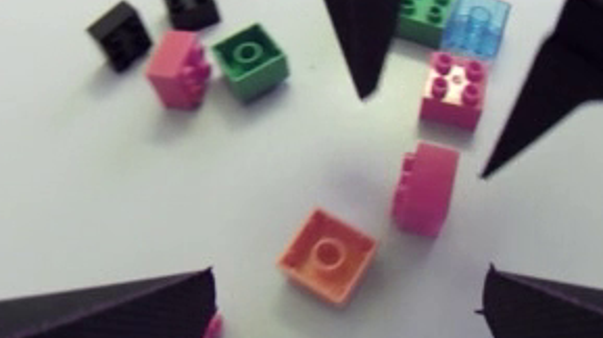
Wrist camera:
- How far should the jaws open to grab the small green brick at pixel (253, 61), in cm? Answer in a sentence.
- The width across the small green brick at pixel (253, 61) works out to 3.2 cm.
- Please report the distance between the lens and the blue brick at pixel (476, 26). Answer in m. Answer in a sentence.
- The blue brick at pixel (476, 26) lies at roughly 0.250 m from the camera.
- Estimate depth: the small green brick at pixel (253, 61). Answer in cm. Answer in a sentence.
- The z-distance from the camera to the small green brick at pixel (253, 61) is 24.2 cm.
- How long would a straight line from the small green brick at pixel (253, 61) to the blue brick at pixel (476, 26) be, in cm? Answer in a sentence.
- distance from the small green brick at pixel (253, 61) to the blue brick at pixel (476, 26) is roughly 12.3 cm
